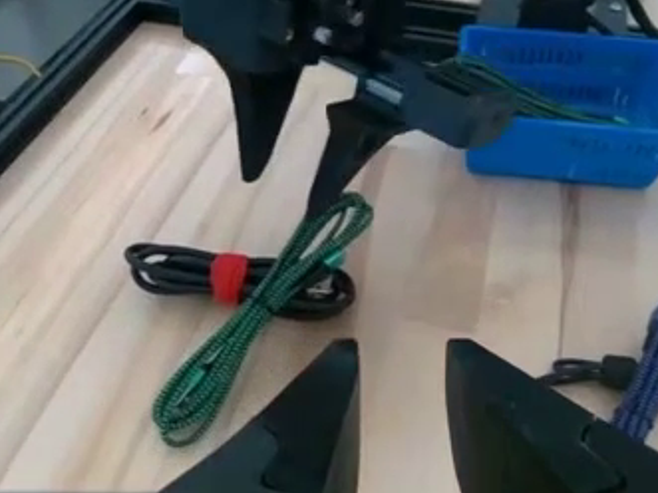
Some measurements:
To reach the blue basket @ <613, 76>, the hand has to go right.
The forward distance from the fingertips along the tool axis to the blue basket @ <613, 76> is 0.405 m.
